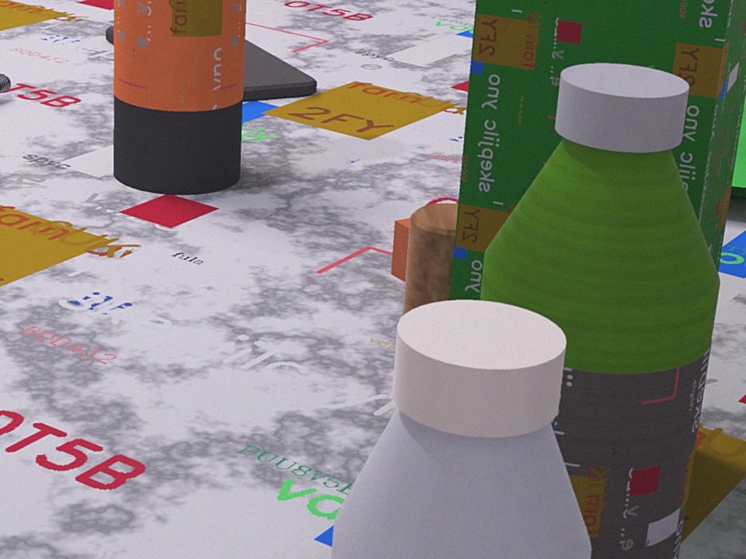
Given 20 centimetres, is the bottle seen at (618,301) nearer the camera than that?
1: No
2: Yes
1
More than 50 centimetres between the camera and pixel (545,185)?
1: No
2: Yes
1
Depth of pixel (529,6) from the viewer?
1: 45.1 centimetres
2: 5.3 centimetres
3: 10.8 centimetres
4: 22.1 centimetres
1
